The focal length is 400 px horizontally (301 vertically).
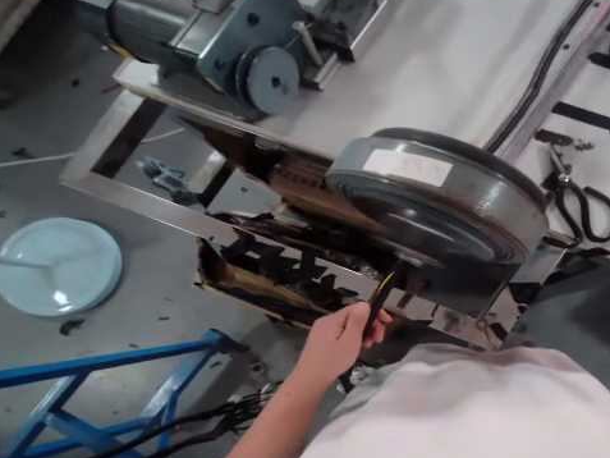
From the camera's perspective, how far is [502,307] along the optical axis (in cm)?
44.6

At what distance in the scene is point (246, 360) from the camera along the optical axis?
4.785 feet

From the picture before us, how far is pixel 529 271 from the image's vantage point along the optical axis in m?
0.444

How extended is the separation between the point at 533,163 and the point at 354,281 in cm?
29.2

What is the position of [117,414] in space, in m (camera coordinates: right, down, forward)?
(-0.686, 0.906, 1.594)

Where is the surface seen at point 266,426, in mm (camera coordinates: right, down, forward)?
(-40, 236, 358)

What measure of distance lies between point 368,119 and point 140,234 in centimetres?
135.5

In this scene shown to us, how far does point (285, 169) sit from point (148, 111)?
0.704ft

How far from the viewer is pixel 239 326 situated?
1.516 m

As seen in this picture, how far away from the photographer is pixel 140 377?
65.75 inches

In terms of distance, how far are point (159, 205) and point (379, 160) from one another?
1.352 ft

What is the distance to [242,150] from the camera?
2.850 feet

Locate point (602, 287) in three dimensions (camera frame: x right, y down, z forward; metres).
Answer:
(0.917, 0.219, 1.069)

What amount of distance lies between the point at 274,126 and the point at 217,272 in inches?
23.35

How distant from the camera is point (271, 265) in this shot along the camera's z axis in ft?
1.881

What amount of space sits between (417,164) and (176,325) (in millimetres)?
1510

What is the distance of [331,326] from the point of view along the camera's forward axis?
406mm

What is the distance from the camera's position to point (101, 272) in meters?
1.760
